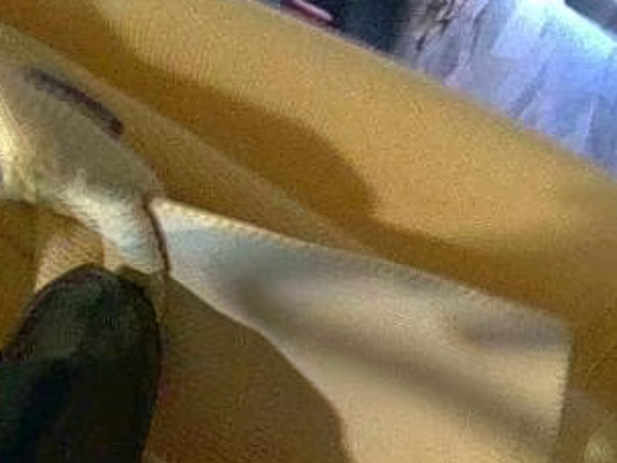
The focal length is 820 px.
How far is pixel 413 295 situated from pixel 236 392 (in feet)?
0.082

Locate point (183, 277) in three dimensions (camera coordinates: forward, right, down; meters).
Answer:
(0.100, -0.015, 0.006)

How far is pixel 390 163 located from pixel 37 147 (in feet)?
0.171

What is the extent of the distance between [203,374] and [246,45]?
5.1 centimetres

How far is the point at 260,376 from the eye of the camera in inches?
4.03

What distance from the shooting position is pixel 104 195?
94mm

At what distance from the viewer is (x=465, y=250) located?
4.96 inches

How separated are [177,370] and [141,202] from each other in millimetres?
21

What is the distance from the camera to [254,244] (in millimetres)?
98

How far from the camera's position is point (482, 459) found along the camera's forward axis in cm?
9.8

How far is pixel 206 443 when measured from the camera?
0.099 meters

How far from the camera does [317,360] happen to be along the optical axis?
103mm

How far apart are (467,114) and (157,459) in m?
0.071

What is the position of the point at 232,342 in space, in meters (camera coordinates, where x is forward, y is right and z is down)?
(0.102, -0.009, 0.014)

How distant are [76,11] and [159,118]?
2.2 cm

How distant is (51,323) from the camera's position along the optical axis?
8.2 cm

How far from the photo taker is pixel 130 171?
97 mm

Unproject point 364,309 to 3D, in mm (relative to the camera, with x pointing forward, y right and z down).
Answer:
(101, 7, 10)
